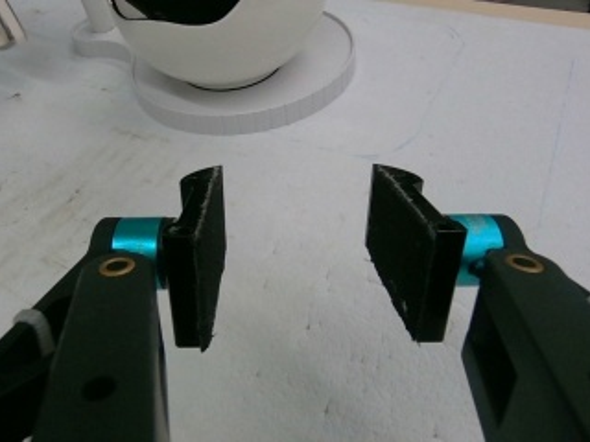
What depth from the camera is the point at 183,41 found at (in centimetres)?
21.2

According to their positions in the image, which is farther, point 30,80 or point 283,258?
point 30,80

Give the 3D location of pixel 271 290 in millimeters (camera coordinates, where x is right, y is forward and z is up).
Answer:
(-11, 178, -31)

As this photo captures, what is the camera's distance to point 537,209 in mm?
201

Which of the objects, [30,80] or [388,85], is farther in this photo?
[30,80]

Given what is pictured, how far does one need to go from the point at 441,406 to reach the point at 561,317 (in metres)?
0.094

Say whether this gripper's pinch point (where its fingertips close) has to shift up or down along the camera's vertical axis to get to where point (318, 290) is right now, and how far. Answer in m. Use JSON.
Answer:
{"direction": "down", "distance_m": 0.022}

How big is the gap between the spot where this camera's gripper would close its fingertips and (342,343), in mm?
65

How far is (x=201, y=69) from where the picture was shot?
0.231 meters

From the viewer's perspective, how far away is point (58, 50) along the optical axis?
34.8 cm

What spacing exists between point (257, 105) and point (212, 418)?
0.178 meters

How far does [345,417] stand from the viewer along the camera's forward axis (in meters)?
0.143

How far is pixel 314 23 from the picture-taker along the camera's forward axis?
0.789 ft

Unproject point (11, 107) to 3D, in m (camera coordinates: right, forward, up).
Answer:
(-0.218, 0.291, 0.088)

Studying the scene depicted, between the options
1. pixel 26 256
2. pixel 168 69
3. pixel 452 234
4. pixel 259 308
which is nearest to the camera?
pixel 452 234

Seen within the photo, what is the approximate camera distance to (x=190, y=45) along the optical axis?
21.3cm

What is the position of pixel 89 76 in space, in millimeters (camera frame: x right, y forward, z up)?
(-169, 314, 119)

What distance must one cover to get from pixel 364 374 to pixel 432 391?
0.024m

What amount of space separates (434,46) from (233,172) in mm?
189

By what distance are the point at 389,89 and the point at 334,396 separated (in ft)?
0.669

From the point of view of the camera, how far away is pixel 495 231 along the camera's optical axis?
8.8 cm

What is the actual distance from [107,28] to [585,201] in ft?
1.206

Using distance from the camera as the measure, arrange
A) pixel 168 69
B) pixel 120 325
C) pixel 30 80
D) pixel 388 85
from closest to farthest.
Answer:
pixel 120 325 → pixel 168 69 → pixel 388 85 → pixel 30 80

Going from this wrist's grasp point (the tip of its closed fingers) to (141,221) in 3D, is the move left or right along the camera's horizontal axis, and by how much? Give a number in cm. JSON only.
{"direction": "left", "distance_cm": 3.6}

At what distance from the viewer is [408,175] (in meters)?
0.106

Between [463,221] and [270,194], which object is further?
[270,194]

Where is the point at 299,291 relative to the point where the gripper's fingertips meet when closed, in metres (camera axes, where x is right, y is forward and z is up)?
(0.002, 0.064, -0.023)
